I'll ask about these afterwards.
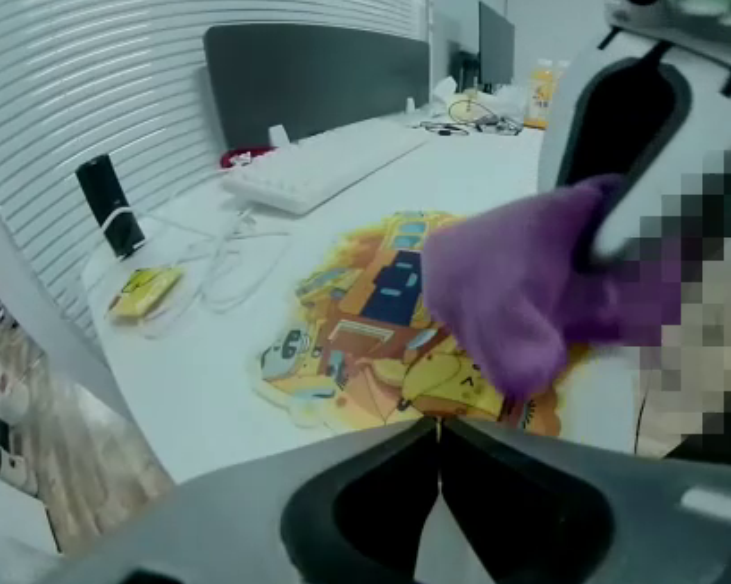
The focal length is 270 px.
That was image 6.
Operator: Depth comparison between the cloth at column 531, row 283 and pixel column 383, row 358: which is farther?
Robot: Pixel column 383, row 358.
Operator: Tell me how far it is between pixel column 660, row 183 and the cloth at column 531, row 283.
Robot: It comes to 64 millimetres.
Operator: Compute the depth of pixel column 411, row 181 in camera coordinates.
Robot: It's 327 millimetres away.
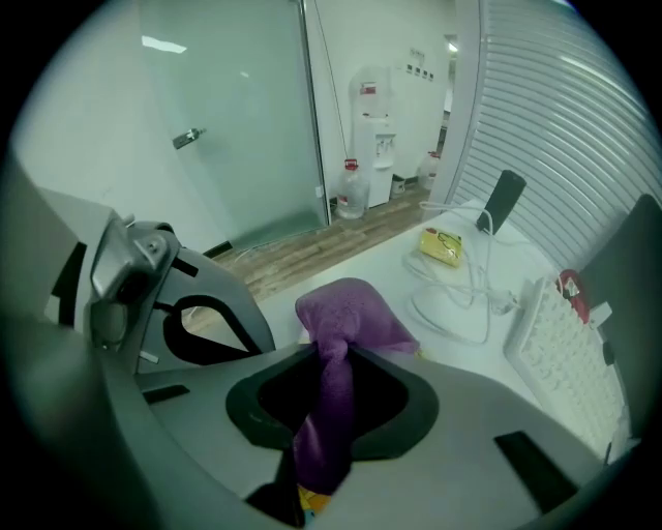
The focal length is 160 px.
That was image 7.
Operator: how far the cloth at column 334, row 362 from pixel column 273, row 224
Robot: 1307 millimetres or so.
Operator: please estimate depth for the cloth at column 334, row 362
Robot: About 87 millimetres.
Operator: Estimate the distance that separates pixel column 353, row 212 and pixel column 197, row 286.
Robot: Straight line: 1551 millimetres.
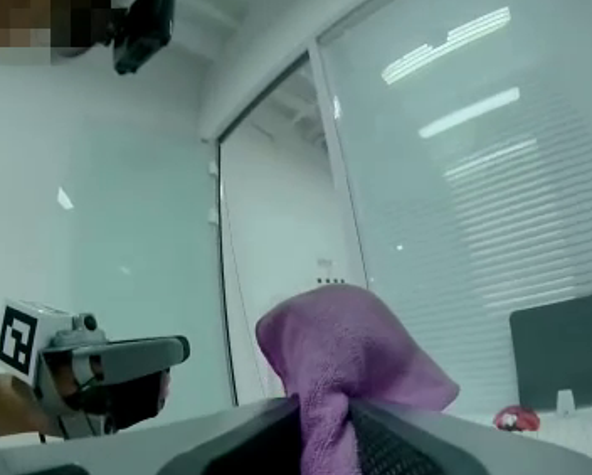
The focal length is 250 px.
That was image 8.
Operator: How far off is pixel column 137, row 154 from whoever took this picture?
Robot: It's about 1374 millimetres away.
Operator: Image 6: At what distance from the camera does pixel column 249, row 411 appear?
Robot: 134 millimetres, roughly.
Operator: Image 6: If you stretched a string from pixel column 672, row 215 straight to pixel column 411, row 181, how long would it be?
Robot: Estimated: 301 millimetres.
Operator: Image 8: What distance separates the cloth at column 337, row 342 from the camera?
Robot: Somewhere near 105 millimetres.
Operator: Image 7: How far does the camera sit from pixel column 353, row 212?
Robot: Its depth is about 1510 millimetres.
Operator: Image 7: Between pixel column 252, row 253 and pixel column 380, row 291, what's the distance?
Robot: Roughly 1425 millimetres.
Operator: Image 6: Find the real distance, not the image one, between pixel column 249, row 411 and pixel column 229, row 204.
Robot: Just about 306 millimetres.
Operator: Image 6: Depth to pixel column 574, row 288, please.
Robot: It's about 91 millimetres away.
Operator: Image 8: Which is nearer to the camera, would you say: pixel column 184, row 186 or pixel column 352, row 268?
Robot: Pixel column 352, row 268, by the look of it.
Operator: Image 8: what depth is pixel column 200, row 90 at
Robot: 2066 millimetres from the camera.
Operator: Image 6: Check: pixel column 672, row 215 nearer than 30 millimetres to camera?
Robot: no
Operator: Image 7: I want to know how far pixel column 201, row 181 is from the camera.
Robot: Somewhere near 787 millimetres.
